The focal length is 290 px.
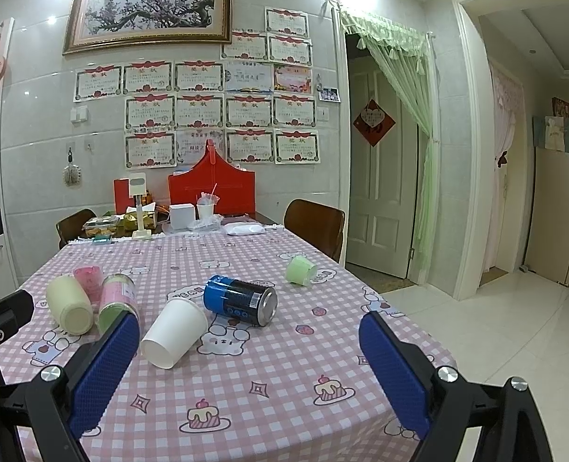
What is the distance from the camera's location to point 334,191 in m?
1.79

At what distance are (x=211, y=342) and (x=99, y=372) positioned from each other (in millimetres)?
357

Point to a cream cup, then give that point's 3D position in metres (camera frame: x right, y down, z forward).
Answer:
[69, 304], at (-0.324, 0.114, 0.342)

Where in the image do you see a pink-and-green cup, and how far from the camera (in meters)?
(116, 299), 0.372 meters

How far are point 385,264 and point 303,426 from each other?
2.48m

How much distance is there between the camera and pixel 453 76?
68.68 inches

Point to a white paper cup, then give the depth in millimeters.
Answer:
[175,333], 336 millimeters

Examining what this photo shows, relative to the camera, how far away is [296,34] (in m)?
1.47

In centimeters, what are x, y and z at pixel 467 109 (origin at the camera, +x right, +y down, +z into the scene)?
(140.2, -89.3, 172.2)

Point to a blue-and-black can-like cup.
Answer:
(241, 299)

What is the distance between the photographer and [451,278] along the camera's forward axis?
2064 mm

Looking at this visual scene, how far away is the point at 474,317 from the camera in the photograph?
1715 millimetres

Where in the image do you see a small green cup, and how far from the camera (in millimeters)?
(300, 270), 594 millimeters

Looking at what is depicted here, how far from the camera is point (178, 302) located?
0.38 meters

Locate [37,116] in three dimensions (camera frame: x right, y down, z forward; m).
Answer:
(-1.312, -0.643, 1.049)

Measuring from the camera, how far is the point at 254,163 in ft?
5.14

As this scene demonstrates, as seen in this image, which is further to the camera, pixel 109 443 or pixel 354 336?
pixel 354 336

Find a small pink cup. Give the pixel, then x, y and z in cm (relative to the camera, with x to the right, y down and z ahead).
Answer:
(88, 279), at (-36.9, 9.3, 45.3)

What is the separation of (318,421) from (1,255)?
1.76 m

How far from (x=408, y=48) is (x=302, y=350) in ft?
7.38

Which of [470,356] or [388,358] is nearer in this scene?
[388,358]

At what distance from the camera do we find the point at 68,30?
970 millimetres

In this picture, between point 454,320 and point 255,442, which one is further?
point 454,320
